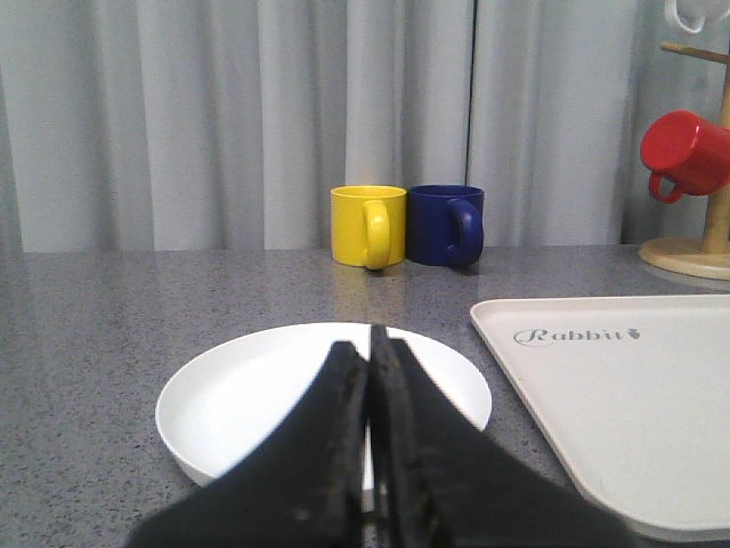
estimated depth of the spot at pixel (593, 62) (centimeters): 66.6
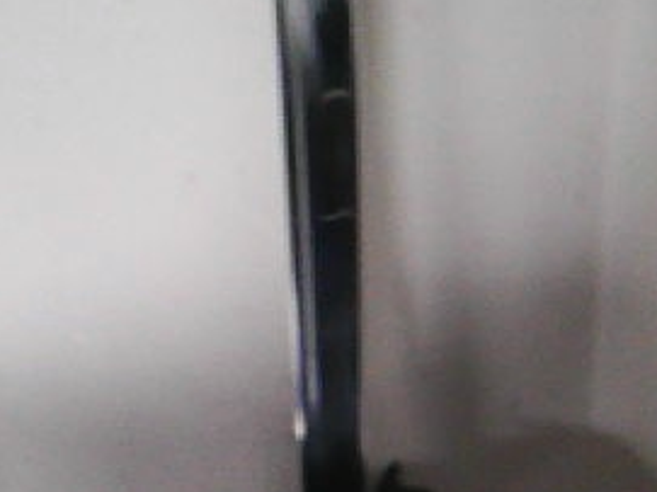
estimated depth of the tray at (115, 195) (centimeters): 12.5
